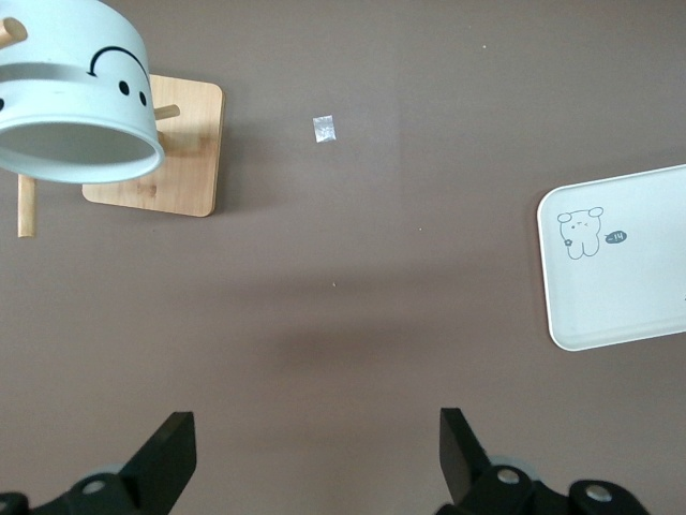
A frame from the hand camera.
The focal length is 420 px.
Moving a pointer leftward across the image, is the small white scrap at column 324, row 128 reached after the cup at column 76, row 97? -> No.
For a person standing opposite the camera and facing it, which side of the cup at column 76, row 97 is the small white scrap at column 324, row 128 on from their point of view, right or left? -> Left.
